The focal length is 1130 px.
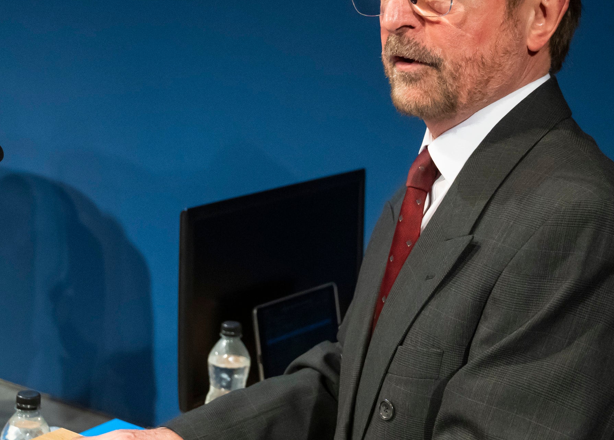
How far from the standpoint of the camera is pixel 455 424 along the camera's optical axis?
108cm

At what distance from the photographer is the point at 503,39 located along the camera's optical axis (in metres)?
1.22

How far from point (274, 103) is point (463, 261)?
2830mm

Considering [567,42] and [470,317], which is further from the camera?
[567,42]

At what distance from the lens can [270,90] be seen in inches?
155

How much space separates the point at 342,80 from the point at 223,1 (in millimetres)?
556

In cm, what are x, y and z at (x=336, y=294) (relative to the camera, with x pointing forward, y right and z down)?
(237, 6, 16)

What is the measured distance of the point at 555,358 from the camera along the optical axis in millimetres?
1046

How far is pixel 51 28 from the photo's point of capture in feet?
14.4

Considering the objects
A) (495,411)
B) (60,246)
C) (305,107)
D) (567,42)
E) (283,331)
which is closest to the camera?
(495,411)

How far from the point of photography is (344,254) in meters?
2.38

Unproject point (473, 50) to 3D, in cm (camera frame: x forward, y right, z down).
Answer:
(122, 18, -18)

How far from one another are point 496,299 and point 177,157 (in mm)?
3183

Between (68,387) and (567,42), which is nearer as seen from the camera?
(567,42)

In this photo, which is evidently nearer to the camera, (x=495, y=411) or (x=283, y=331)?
(x=495, y=411)

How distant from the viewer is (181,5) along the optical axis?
13.4ft

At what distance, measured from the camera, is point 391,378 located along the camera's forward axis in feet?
3.82

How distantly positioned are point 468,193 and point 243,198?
938 millimetres

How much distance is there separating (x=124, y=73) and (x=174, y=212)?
1.81 feet

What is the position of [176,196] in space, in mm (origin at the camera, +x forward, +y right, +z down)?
(4215, -483, -88)

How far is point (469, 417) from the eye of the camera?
1.06 m

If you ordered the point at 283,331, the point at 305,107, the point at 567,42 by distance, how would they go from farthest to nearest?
the point at 305,107
the point at 283,331
the point at 567,42

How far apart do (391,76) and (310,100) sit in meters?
2.59
